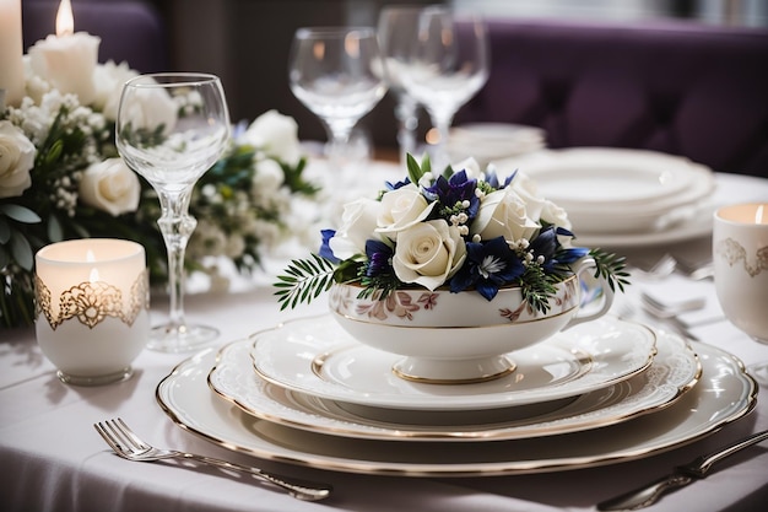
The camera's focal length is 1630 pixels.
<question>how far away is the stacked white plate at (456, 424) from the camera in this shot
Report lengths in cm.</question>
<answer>86.9 cm</answer>
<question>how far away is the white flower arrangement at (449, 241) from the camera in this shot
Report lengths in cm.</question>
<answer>87.5 cm</answer>
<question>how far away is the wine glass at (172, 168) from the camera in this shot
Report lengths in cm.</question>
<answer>101.3 cm</answer>
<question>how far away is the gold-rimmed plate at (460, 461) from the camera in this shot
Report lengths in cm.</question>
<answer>83.5 cm</answer>
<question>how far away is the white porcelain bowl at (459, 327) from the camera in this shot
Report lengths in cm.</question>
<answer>88.0 cm</answer>
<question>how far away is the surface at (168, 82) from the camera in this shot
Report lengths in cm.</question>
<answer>101.4 cm</answer>
